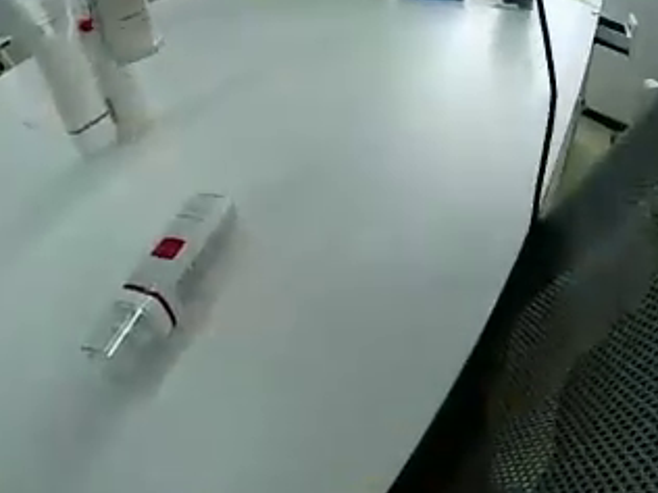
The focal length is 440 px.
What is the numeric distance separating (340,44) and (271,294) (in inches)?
17.08

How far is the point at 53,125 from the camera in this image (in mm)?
457

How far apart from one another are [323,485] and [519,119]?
35.8 centimetres

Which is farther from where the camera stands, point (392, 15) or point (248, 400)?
point (392, 15)

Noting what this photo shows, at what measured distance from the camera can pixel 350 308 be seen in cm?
22.1

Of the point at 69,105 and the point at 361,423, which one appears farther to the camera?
the point at 69,105

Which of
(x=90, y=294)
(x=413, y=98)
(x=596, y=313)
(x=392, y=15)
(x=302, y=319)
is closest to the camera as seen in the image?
(x=596, y=313)

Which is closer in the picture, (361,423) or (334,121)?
(361,423)

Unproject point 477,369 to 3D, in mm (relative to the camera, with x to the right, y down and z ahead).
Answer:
(74, 58, 202)

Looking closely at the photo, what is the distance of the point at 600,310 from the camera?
0.172m

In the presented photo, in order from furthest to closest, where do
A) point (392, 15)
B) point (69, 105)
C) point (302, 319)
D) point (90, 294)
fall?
point (392, 15)
point (69, 105)
point (90, 294)
point (302, 319)

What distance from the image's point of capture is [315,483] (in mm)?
156

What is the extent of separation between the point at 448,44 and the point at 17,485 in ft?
2.089

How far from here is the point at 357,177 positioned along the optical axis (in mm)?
306

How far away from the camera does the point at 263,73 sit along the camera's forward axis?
1.555 feet

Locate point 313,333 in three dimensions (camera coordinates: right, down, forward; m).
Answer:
(-0.007, 0.042, 0.211)

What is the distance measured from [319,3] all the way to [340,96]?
497 millimetres

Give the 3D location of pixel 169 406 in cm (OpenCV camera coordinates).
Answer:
(-7.3, 7.3, 18.3)

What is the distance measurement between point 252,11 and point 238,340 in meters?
0.754

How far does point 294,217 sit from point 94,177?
196mm

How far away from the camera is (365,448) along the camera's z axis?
0.167 meters

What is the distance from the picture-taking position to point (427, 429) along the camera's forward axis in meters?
0.172

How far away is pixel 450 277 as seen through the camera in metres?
0.234
